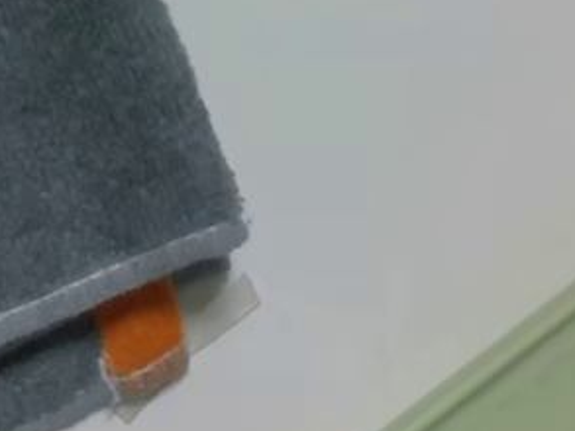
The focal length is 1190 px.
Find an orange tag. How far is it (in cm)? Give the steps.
Position in the image: (144, 330)
Edge pixels: (102, 346), (183, 330)
Size in the image = √((183 − 102)² + (346 − 330)²) = 83 px
True size ≈ 1.7 cm
Distance = focal length × true size ÷ size in the image = 1190 × 1.7 ÷ 83 = 24.4 cm
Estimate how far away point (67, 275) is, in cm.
22.8
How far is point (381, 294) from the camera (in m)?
0.266
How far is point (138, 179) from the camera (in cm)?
22.5
